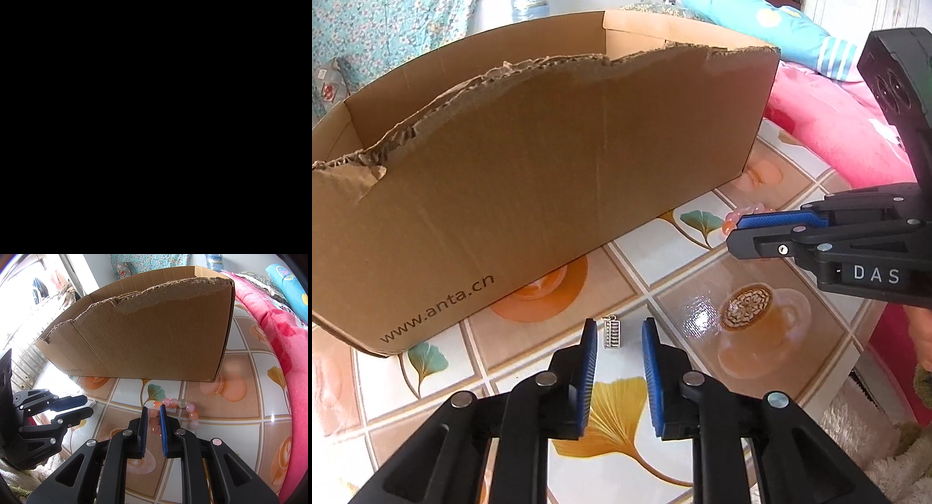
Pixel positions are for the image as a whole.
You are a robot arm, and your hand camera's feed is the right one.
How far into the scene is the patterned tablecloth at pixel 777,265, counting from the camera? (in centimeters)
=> Approx. 16.3 cm
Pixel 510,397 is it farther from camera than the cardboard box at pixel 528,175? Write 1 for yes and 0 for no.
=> 0
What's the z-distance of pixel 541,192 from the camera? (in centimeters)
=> Approx. 11.1 cm
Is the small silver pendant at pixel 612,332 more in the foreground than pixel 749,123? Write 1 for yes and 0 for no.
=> 1
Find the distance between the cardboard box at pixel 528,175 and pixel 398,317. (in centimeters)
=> Approx. 9.7 cm
